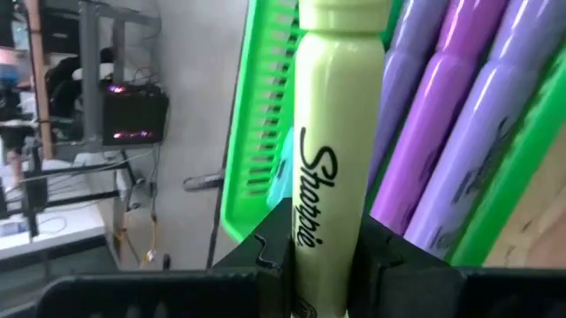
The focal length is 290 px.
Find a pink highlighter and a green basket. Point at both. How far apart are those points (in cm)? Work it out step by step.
Pink highlighter: at (472, 18), depth ≈ 10.0 cm
Green basket: at (545, 117), depth ≈ 9.0 cm
Offset across the image ≈ 4.0 cm
Depth offset = 10.0 - 9.0 = 1.0 cm
Total distance = sqrt(offset across the image^2 + depth offset^2) = sqrt(4.0^2 + 1.0^2) = 4.1 cm
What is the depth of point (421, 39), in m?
0.113
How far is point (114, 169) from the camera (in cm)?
313.2
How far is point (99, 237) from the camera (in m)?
4.147
